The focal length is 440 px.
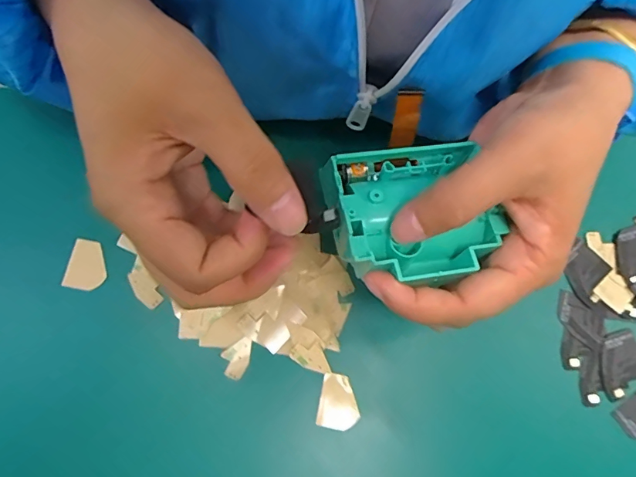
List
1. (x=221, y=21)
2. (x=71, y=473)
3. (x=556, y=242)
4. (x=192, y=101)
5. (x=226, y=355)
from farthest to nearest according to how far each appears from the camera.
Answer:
1. (x=71, y=473)
2. (x=226, y=355)
3. (x=221, y=21)
4. (x=556, y=242)
5. (x=192, y=101)

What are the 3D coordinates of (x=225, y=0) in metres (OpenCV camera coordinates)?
(-0.043, -0.110, 0.204)

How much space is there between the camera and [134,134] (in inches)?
6.16

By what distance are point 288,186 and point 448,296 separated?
0.08 metres

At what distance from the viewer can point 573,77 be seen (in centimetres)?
20.5

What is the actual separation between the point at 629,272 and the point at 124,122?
0.31 metres

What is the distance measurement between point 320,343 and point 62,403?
462 mm

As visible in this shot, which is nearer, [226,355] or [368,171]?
[368,171]

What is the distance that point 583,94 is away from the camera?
7.55 inches

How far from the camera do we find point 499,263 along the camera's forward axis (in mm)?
193

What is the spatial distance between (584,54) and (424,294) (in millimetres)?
145

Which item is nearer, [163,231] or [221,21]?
[163,231]

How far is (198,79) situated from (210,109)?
12mm

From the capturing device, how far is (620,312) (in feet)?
0.92

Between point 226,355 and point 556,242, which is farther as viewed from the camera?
point 226,355

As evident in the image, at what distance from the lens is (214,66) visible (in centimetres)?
15.8

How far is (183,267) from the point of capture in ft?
0.54

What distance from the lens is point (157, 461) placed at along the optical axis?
562 mm

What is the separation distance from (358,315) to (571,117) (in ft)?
0.51

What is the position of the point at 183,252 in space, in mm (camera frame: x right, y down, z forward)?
(-50, 5, 164)

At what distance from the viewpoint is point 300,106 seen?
0.26 meters

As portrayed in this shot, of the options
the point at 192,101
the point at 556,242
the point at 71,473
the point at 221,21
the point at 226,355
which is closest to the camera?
the point at 192,101

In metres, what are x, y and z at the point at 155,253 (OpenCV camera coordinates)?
(-0.060, 0.006, 0.162)
